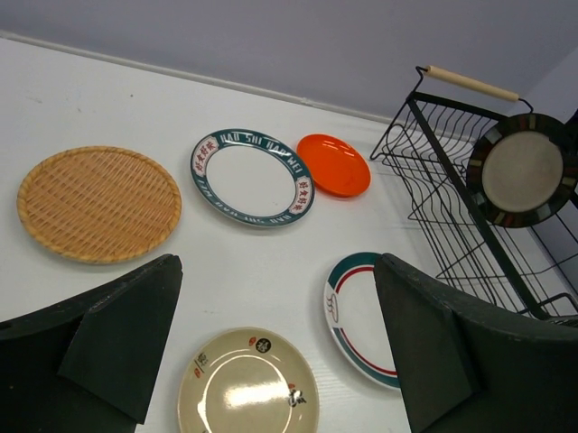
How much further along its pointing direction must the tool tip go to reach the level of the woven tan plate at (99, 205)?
about 0.209 meters
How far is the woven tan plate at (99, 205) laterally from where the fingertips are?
0.230 meters left
